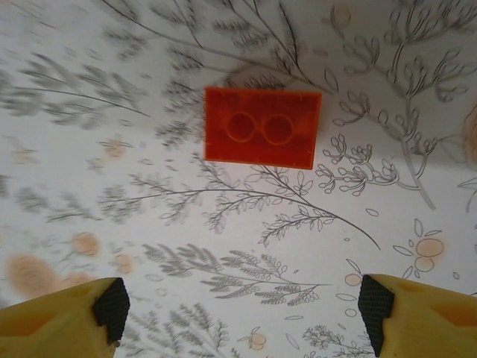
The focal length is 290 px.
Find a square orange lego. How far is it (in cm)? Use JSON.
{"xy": [265, 127], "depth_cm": 12.3}
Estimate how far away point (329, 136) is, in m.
0.140
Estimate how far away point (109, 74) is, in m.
0.149
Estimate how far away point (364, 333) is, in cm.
17.1
